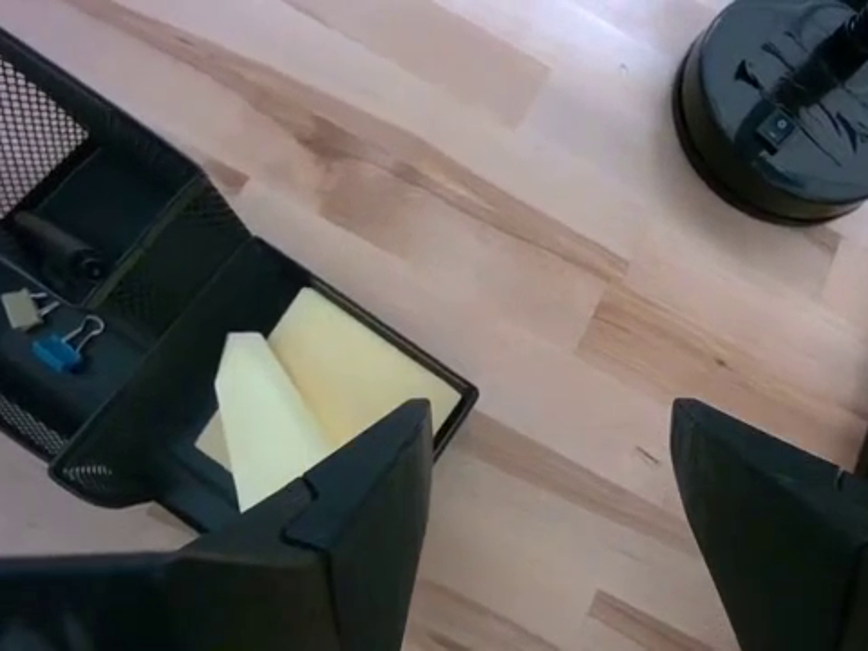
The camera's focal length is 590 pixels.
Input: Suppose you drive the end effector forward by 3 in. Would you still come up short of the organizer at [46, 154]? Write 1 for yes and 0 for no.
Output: 1
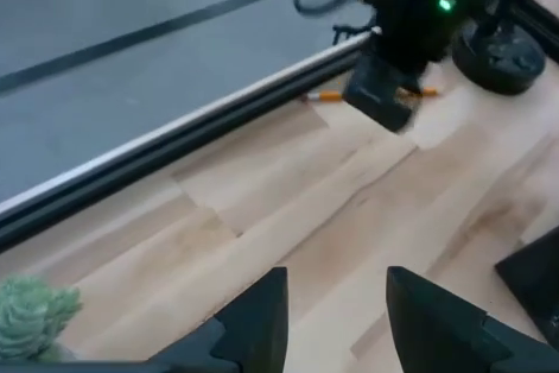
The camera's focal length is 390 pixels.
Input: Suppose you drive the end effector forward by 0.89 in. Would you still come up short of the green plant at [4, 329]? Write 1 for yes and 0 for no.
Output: 1
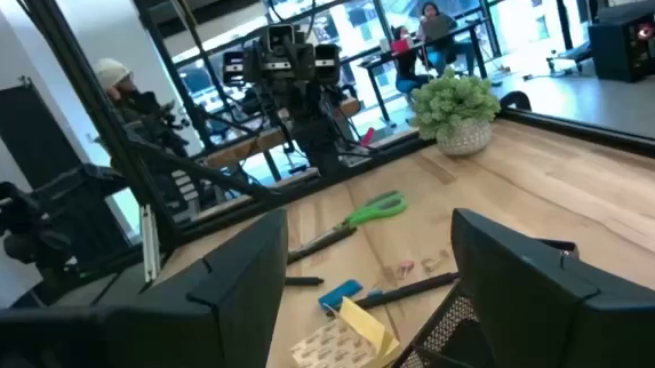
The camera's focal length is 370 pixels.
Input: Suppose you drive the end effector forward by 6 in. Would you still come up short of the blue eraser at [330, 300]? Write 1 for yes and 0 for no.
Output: 1
